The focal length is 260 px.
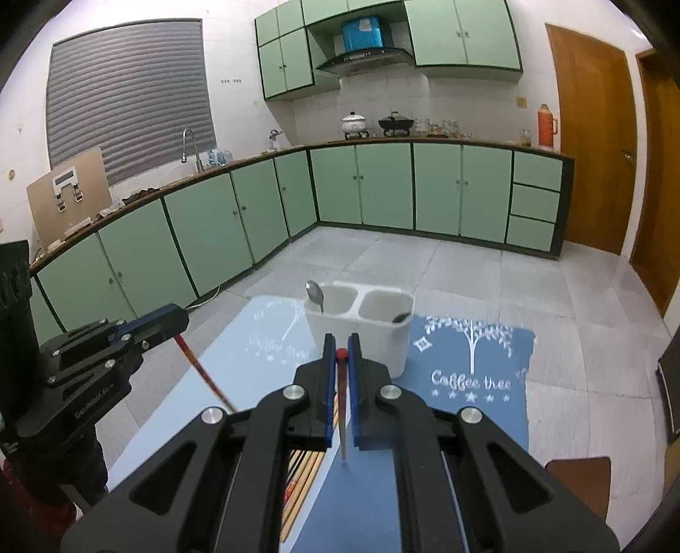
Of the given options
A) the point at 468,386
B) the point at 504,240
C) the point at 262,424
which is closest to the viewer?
the point at 262,424

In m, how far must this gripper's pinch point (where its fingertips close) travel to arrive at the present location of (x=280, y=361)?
0.339

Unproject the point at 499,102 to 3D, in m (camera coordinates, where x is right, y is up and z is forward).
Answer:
(1.294, 1.438, 1.475)

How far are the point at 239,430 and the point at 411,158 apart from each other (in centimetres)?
195.0

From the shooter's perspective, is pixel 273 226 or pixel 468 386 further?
pixel 273 226

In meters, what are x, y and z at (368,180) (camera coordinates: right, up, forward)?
(0.217, 0.782, 1.981)

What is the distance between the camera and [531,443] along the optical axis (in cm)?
57.5

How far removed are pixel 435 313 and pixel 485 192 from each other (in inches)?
38.70

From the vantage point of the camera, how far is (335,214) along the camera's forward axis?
2.324 metres

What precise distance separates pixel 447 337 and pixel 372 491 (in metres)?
0.290

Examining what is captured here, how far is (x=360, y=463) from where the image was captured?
0.265m

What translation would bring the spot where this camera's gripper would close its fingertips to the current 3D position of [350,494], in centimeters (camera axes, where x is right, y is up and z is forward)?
(1.0, -21.8, 10.0)

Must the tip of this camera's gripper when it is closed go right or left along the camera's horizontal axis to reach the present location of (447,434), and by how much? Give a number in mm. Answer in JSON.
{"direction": "right", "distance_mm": 29}

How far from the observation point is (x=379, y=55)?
4.654 ft

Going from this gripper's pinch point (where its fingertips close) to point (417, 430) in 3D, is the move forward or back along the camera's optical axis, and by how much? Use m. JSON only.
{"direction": "back", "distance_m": 0.070}

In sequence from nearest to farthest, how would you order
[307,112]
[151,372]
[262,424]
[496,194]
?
[262,424], [151,372], [496,194], [307,112]

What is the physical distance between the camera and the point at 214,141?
181.7 cm

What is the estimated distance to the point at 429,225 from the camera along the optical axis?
6.261 ft

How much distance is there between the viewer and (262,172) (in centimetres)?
171.8

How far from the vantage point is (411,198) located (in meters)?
1.880

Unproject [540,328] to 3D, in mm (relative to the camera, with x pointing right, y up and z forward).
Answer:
(985, -248, 995)

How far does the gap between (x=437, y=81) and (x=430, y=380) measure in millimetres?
2342

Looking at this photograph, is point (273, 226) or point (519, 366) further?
point (273, 226)

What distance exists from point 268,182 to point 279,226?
0.363 metres

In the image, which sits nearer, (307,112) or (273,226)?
(273,226)

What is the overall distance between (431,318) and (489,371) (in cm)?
15.9

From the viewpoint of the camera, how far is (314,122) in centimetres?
243.9
